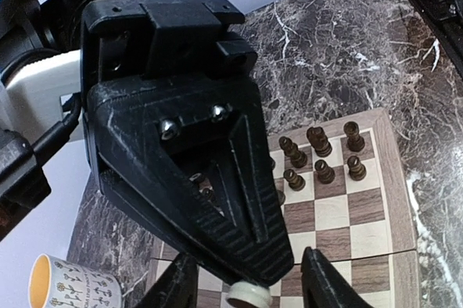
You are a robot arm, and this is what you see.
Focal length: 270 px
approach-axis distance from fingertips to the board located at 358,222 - 8.6cm
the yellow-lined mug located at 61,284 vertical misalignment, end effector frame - 18.7cm down
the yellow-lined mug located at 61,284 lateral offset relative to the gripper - 22.4cm to the left
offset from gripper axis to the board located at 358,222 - 9.3cm to the right; 7.1cm down
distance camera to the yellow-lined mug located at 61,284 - 23.1cm
